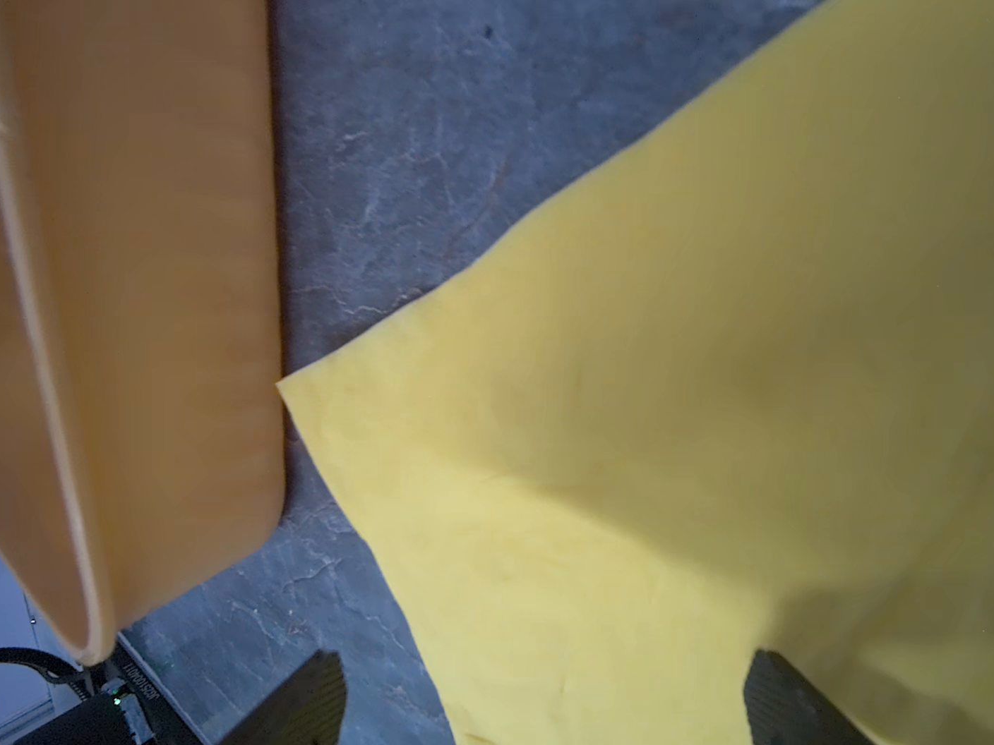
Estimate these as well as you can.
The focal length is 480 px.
> In the wrist image, what vertical offset does the paper napkin at (810, 366) have from the end effector's pointing axis, in cm? Format: JSON Use signs: + is up.
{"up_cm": 5.5}
> L/R offset to the paper napkin at (810, 366) from the tips, in cm? Format: JSON Count left as positive.
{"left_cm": -5.0}
> gripper pushed 4 centimeters where it points... still short of the paper napkin at (810, 366)? Format: JSON
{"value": false}
